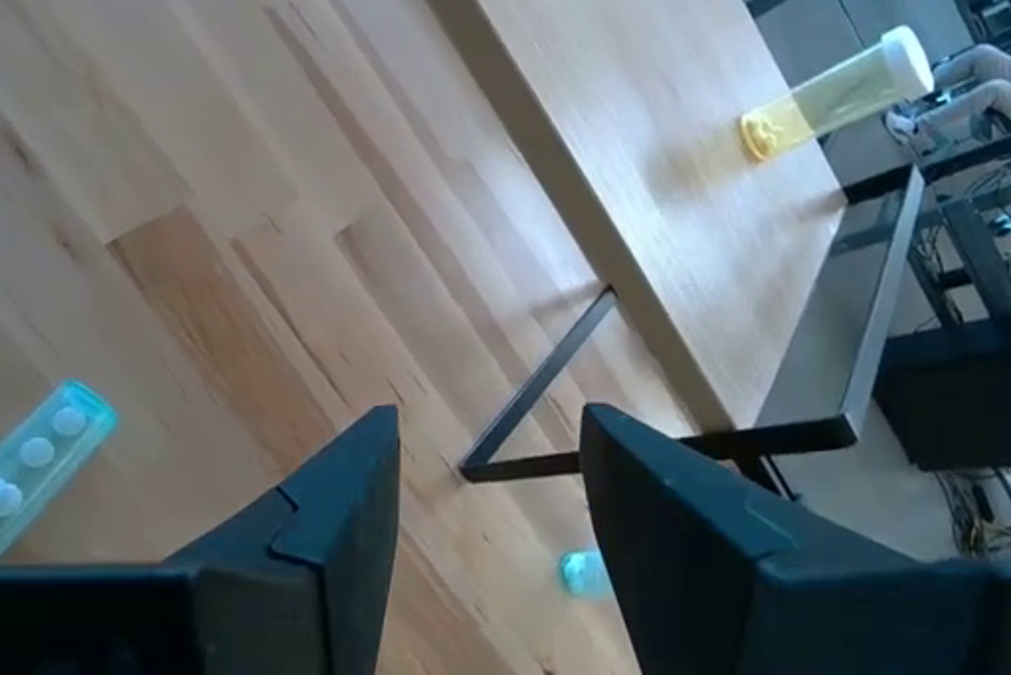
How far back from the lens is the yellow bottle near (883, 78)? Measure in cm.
23.8 cm from the camera.
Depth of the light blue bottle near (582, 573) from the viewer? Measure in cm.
34.8 cm from the camera.
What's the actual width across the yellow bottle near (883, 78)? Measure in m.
That'd be about 0.022 m.
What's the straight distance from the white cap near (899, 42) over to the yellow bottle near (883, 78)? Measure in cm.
I get 1.3 cm.
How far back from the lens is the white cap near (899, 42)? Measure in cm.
Approximately 23.0 cm.
